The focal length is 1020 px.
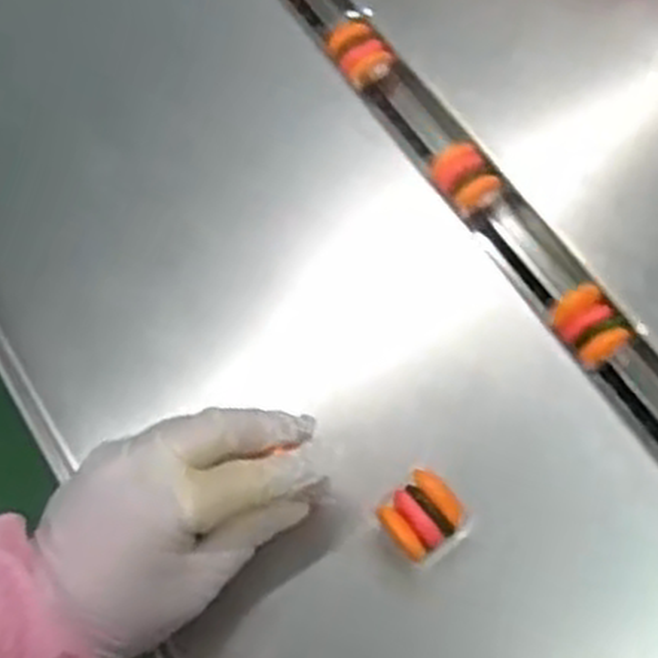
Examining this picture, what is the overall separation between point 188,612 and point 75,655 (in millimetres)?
47

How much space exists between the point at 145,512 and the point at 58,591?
0.043 m

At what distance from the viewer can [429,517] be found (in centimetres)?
45.7

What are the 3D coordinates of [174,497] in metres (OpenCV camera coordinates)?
(-0.060, 0.066, 0.410)

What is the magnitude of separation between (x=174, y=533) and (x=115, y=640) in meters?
0.047

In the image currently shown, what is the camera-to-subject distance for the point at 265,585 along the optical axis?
0.460m

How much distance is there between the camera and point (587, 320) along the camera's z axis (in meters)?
0.498

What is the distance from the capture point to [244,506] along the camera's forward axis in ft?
1.392

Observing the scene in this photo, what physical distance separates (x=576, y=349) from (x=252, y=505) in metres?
0.181

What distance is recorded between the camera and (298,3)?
617 millimetres

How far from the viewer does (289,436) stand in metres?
0.449

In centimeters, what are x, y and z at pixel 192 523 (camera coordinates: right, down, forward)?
(-5.4, 7.6, 41.2)

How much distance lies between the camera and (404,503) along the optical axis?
18.05 inches

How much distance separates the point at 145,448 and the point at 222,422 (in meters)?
0.033

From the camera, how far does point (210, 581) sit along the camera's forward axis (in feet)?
1.410

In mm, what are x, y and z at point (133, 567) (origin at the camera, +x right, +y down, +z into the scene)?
(-76, 92, 408)

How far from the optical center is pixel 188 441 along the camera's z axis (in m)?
0.427
